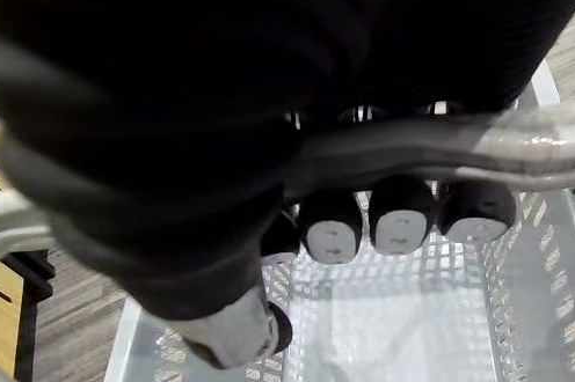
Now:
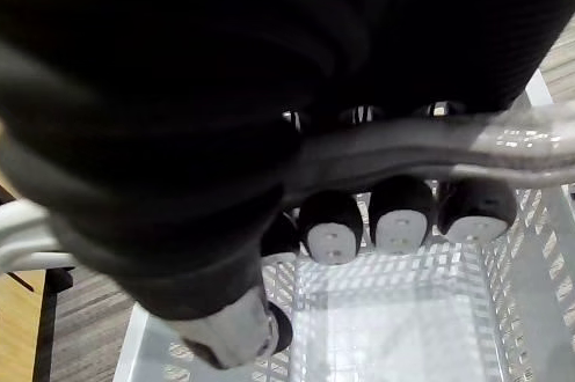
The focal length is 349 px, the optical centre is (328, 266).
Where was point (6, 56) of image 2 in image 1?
on the gripper
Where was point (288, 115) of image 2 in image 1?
on the gripper
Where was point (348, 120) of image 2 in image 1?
on the gripper
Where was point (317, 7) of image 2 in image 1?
on the gripper
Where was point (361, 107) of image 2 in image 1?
on the gripper
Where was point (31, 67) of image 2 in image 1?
on the gripper
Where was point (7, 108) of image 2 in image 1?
on the gripper
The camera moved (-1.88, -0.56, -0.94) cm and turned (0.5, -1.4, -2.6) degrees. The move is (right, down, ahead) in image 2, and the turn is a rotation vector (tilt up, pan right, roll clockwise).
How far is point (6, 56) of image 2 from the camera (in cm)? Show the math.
In image 1: it moves with the camera, so can't triangulate
Estimated depth ≈ 3.9 cm
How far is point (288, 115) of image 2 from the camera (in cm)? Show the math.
In image 1: it moves with the camera, so can't triangulate
Estimated depth ≈ 6.1 cm
